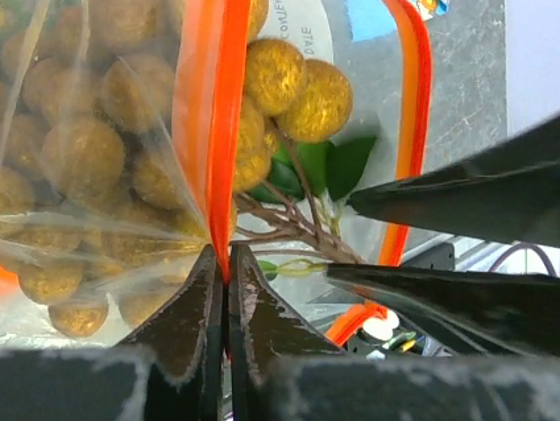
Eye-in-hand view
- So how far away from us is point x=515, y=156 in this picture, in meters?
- 0.152 meters
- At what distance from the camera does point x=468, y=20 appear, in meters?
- 0.611 meters
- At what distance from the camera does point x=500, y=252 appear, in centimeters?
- 72.5 centimeters
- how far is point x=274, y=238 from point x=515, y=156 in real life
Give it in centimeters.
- 9.3 centimeters
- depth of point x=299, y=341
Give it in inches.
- 3.2 inches
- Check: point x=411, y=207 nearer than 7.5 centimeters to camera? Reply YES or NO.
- NO
